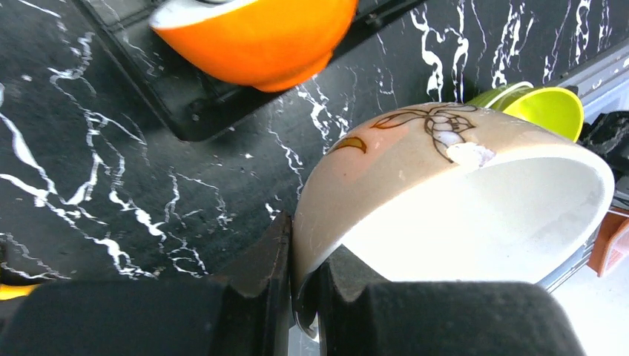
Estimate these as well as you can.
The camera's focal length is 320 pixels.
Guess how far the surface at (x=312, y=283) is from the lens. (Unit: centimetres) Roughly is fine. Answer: 10cm
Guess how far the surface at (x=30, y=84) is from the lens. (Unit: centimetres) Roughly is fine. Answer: 19cm
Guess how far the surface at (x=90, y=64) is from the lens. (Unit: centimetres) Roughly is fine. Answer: 20cm
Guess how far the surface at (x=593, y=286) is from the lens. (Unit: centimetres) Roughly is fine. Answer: 217cm
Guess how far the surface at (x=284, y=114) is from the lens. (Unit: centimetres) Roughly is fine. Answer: 28cm
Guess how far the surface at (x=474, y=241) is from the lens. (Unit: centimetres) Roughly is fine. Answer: 16cm
